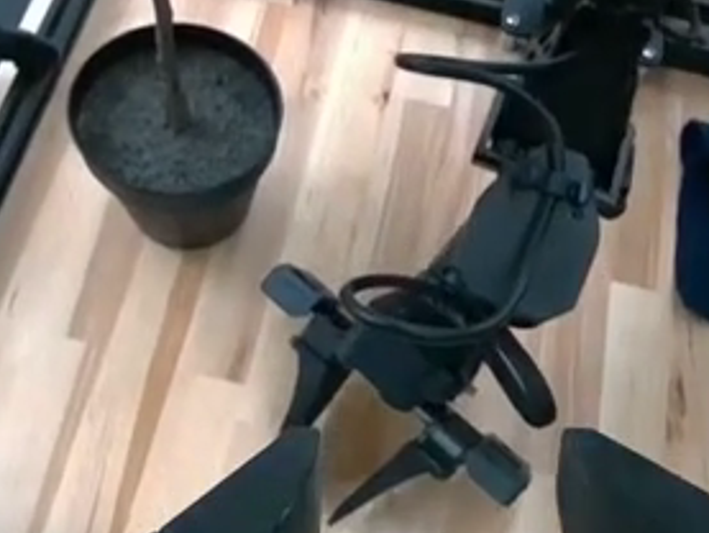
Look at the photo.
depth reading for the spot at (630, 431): 0.518 m
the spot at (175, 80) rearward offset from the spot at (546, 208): 0.088 m
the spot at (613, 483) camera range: 0.086 m
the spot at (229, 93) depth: 0.507 m
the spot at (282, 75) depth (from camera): 0.626 m
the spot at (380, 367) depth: 0.392 m
